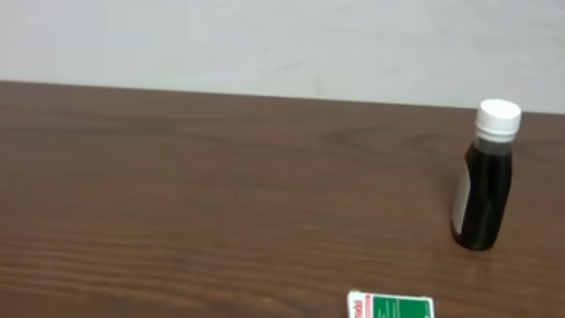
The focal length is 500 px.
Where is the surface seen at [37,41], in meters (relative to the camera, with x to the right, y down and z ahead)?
(-0.301, -0.145, 0.669)

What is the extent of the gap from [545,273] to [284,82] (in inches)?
15.26

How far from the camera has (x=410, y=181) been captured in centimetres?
45.6

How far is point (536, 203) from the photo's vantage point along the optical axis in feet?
1.369

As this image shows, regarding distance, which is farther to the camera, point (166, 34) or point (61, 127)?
point (166, 34)

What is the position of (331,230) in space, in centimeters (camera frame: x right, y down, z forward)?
(4.0, 5.8, 39.7)

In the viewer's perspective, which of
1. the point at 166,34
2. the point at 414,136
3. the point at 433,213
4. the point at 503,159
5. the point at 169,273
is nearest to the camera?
the point at 503,159

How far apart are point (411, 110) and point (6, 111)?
471 mm

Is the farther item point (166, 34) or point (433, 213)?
point (166, 34)

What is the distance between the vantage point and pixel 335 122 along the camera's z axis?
1.864 ft

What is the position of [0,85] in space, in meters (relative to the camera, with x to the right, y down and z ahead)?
(-0.351, -0.091, 0.682)

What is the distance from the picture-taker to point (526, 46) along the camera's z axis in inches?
21.43

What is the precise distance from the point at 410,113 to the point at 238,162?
222 millimetres

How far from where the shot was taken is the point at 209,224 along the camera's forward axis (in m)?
0.411

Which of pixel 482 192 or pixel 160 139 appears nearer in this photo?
pixel 482 192

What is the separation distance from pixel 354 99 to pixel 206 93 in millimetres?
188

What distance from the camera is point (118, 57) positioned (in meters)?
0.657

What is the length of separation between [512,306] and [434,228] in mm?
94

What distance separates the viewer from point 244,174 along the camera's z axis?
0.478 metres

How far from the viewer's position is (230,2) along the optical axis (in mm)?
594

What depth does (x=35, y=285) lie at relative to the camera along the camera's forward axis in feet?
1.180

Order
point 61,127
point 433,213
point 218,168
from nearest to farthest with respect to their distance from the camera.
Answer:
point 433,213 < point 218,168 < point 61,127

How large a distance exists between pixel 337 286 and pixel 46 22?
517 mm
